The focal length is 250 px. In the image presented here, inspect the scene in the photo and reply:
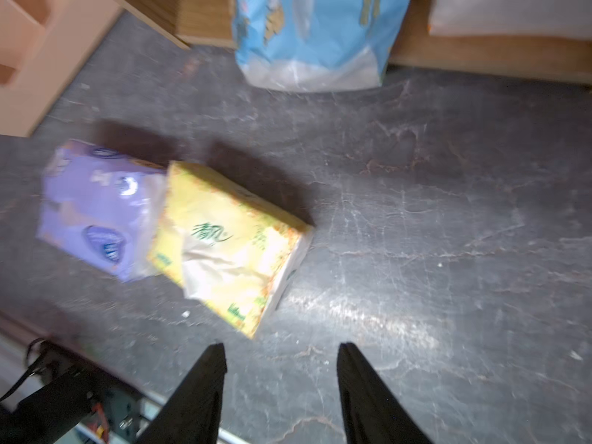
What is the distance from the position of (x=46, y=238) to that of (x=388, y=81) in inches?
13.97

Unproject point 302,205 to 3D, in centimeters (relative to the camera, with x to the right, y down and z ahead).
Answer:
(0.4, -1.4, 22.2)

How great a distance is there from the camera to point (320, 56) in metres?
0.143

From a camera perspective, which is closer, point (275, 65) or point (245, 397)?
point (275, 65)

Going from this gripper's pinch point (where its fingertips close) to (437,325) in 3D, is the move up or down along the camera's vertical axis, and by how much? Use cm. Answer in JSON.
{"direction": "down", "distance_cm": 2.6}

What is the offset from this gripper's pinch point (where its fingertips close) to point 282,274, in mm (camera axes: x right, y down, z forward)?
(-4, -13, 87)

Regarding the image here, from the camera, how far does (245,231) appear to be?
0.183 meters

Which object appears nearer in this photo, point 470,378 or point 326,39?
point 326,39

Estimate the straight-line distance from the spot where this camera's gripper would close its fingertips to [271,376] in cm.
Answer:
18.5

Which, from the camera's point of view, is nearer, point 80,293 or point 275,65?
point 275,65

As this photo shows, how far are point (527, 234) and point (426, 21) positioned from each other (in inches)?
5.82

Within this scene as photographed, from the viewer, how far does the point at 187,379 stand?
0.074m

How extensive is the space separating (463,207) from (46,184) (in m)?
0.367

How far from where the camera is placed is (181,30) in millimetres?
214

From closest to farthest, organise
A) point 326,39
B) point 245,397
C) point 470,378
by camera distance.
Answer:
1. point 326,39
2. point 470,378
3. point 245,397

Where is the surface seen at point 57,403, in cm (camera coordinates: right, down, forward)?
(-29.4, 20.8, 28.7)

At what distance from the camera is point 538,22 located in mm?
136

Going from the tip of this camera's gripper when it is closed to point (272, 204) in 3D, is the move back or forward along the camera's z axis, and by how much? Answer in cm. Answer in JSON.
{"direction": "forward", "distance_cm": 12.2}

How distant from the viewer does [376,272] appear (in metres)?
0.212

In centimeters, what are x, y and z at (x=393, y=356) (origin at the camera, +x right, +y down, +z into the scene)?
(8.0, 10.5, 21.6)

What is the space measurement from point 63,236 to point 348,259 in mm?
271

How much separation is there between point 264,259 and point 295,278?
0.198 feet

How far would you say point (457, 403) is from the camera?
0.207m

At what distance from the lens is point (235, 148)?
234 mm

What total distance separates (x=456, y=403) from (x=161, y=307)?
0.975 feet

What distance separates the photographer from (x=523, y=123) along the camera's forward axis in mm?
174

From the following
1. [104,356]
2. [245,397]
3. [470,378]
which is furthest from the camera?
[104,356]
